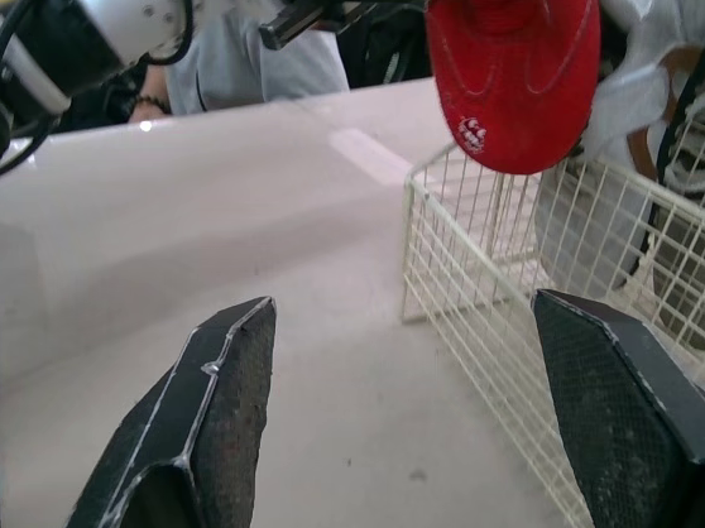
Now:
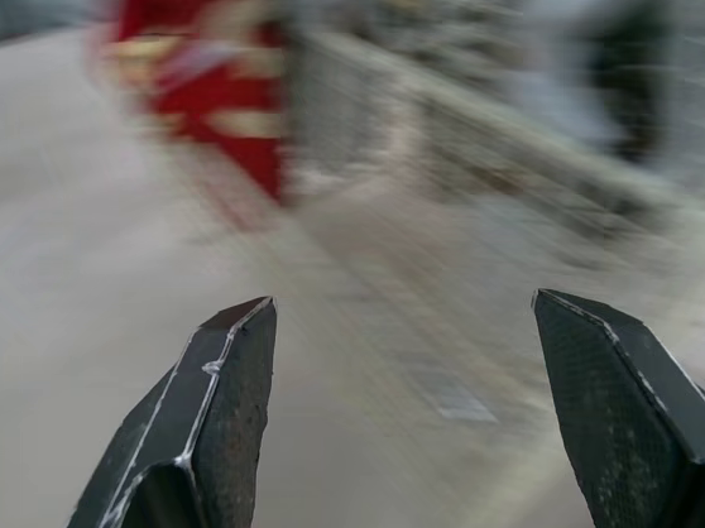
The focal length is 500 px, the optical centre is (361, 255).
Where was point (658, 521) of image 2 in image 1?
on the gripper
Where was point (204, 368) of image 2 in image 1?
on the gripper
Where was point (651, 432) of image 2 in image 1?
on the gripper
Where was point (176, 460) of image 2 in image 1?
on the gripper
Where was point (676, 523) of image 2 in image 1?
on the gripper
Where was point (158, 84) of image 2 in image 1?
moved
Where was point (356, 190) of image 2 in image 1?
hidden
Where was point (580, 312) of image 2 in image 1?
on the gripper
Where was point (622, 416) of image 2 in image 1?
on the gripper
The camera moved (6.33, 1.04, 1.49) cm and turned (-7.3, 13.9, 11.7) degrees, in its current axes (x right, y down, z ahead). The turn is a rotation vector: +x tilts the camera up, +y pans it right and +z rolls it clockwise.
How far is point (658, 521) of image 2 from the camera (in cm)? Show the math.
Match in image 1: it moves with the camera, so can't triangulate
Estimated depth ≈ 6.1 cm
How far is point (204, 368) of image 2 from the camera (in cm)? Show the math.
Match in image 1: it moves with the camera, so can't triangulate
Estimated depth ≈ 7.0 cm
